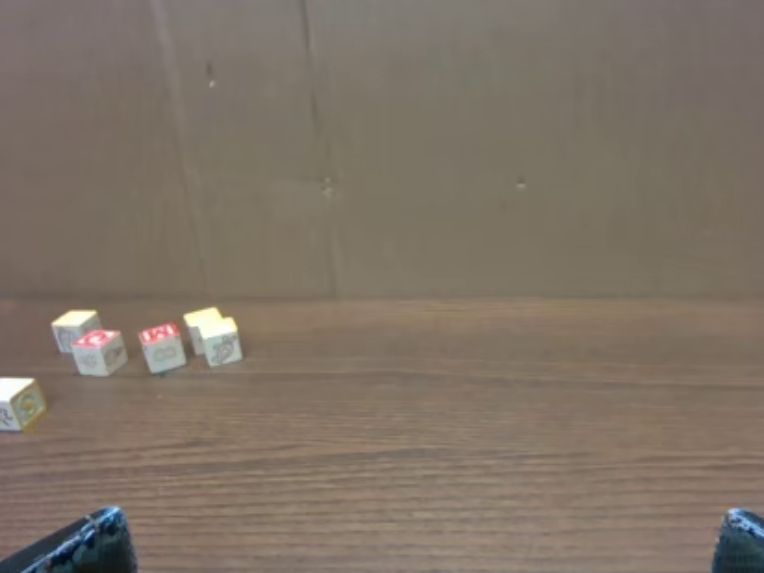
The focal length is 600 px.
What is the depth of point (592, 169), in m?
0.565
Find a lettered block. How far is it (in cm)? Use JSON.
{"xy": [158, 336], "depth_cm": 51.9}
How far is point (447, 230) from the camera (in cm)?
60.6
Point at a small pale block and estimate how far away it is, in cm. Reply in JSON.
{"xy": [101, 351], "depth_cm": 51.3}
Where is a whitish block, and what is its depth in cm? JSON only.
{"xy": [10, 401], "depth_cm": 44.0}
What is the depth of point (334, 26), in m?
0.537
